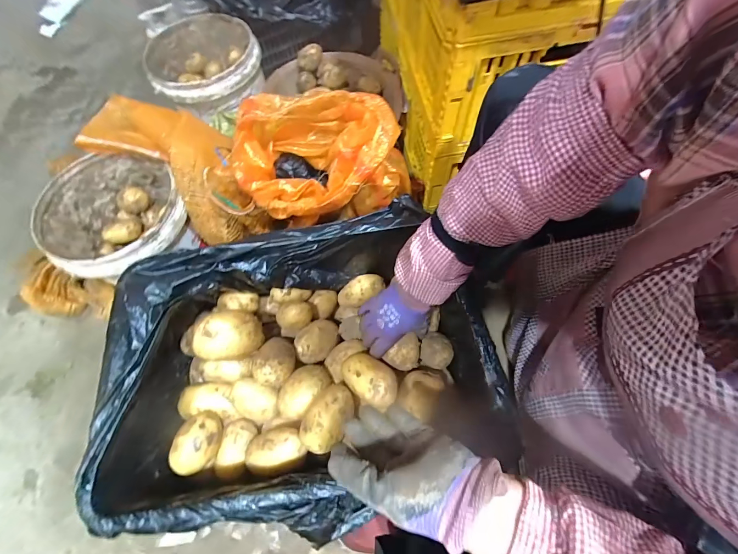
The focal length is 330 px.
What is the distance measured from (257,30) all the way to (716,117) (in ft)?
3.576

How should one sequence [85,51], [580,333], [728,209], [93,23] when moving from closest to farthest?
1. [728,209]
2. [580,333]
3. [85,51]
4. [93,23]

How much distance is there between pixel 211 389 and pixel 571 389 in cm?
53.1

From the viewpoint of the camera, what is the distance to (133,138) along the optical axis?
0.675m

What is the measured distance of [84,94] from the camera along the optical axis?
1177 millimetres

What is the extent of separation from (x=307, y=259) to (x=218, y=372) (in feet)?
0.804

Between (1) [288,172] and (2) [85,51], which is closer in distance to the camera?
(1) [288,172]

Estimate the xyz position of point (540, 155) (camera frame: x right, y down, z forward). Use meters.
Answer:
(0.131, -0.092, 0.254)

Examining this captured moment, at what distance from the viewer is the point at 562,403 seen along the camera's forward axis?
1.181ft

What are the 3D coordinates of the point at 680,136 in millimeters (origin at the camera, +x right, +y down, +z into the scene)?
(167, -75, 179)

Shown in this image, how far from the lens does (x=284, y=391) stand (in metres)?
0.536

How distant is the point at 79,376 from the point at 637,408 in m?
0.985

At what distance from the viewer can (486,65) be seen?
19.67 inches

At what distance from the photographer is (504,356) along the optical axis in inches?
27.85

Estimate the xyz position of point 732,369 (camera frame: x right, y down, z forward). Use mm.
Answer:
(203, 51, 186)

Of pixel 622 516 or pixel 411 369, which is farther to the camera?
pixel 411 369

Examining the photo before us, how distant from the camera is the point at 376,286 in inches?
24.92

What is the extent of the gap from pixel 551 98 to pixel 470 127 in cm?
40.6

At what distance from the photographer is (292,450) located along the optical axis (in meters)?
0.491

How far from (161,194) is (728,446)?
0.938 m

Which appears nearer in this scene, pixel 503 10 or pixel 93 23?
pixel 503 10

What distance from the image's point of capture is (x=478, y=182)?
316mm

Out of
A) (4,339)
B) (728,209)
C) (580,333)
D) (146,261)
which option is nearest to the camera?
(728,209)
